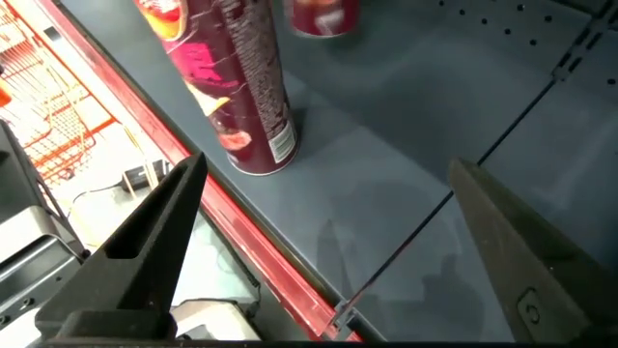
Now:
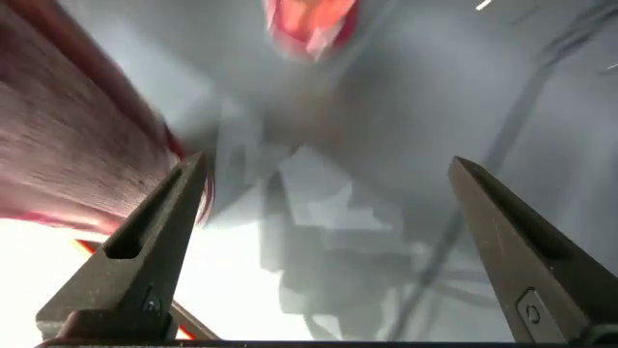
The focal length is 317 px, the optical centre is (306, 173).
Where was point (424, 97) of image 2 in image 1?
[454, 93]
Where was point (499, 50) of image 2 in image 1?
[524, 64]
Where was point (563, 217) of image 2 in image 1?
[569, 192]
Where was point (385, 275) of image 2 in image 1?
[403, 211]
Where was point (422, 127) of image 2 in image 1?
[449, 113]
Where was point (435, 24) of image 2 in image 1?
[470, 44]
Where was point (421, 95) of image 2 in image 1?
[451, 91]
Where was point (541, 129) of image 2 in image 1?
[555, 123]
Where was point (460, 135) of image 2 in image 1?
[480, 122]
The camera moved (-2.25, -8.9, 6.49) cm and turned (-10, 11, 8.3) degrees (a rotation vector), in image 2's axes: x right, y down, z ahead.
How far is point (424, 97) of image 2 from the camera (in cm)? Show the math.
Match in image 1: (454, 93)
Lens distortion: small
Without the rotation = (454, 93) rotated by (10, -11, -8.3) degrees = (376, 22)
Parallax in y = 22 - 97 = -75 px
Pixels from centre = 22 - 173 = -151 px
Depth = (focal length × move down - pixels from centre × move ahead) / parallax = (317 × (-8.9) - (-151) × 6.49) / (-75) = (-2821.3 - (-979.99)) / (-75) = -1841.31 / (-75) = 24.6 cm
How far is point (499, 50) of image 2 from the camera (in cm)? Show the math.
Match in image 1: (524, 64)
Lens distortion: small
Without the rotation = (524, 64) rotated by (10, -11, -8.3) degrees = (437, -14)
Parallax in y = -14 - 50 = -64 px
Pixels from centre = -14 - 173 = -187 px
Depth = (focal length × move down - pixels from centre × move ahead) / parallax = (317 × (-8.9) - (-187) × 6.49) / (-64) = (-2821.3 - (-1213.63)) / (-64) = -1607.67 / (-64) = 25.1 cm
